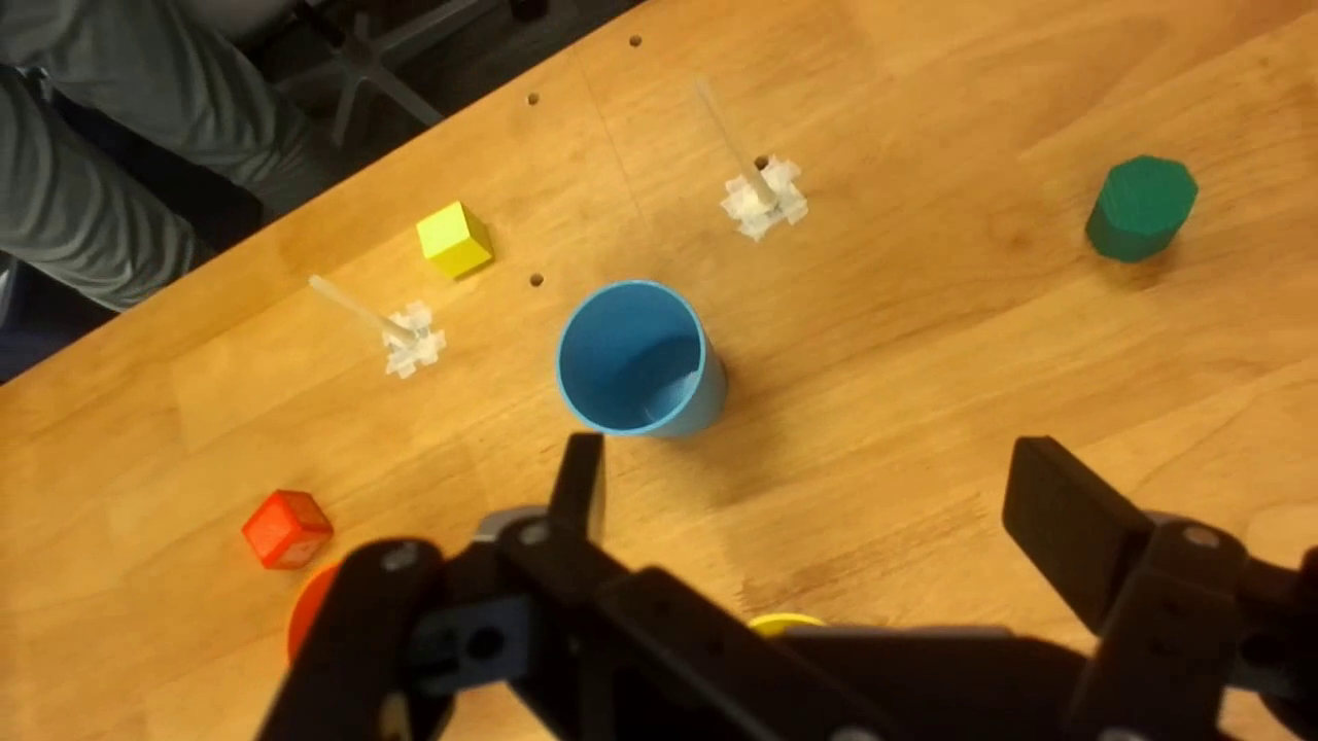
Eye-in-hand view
Pretend the robot grabs the blue cup at (643, 382) and brings it to the small orange block at (285, 531). Does the gripper carry it left or right in the frame?

left

Does the small yellow block at (455, 238) have a width smaller than 7 centimetres? True or false?

True.

To bring the blue cup at (643, 382) over to the small orange block at (285, 531), does the robot need to move it down or up in the image?

down

Tell me the move, in the camera's own directions (left/right, up/down, forward/back), that brings the small yellow block at (455, 238) to where the blue cup at (643, 382) is. Answer in centimeters.

right: 12.0, then down: 9.1, then back: 4.0

